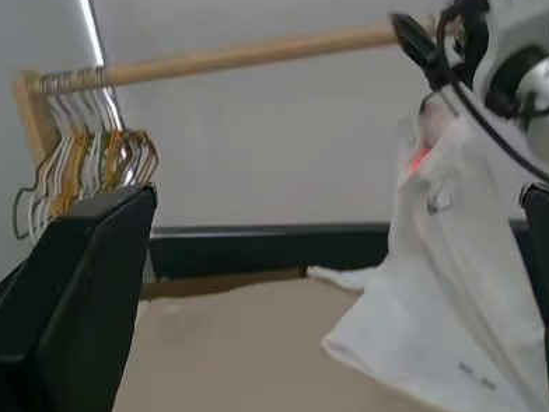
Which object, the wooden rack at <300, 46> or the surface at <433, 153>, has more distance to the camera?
The wooden rack at <300, 46>

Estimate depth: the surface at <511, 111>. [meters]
0.384 m

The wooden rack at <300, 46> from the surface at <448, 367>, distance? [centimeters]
40.3 cm

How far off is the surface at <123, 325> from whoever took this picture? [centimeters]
8.9 cm

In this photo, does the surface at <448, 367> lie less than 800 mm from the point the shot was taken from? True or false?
True

